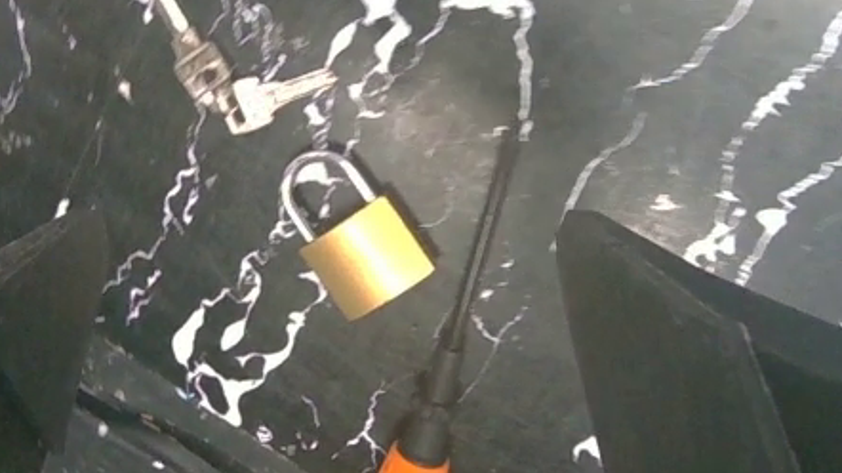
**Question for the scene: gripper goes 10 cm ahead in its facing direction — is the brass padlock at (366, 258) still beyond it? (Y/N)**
N

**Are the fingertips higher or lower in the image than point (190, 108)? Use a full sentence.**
In the image, the fingertips appear lower than point (190, 108).

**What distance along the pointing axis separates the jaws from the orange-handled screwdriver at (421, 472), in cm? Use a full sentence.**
Counting only the direction the gripper points, the orange-handled screwdriver at (421, 472) is ahead of the jaw tips by 0.6 cm.

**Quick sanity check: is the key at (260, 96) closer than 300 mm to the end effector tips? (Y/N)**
Y

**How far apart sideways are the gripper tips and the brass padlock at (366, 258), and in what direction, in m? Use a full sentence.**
Taken left-right from the claw, the brass padlock at (366, 258) is located 0.017 m right.

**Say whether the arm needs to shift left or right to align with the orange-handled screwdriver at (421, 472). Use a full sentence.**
With respect to the fingers, the orange-handled screwdriver at (421, 472) is located on the right.

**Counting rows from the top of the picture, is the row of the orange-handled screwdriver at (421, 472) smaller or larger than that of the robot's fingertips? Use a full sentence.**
The row number is larger for the orange-handled screwdriver at (421, 472).

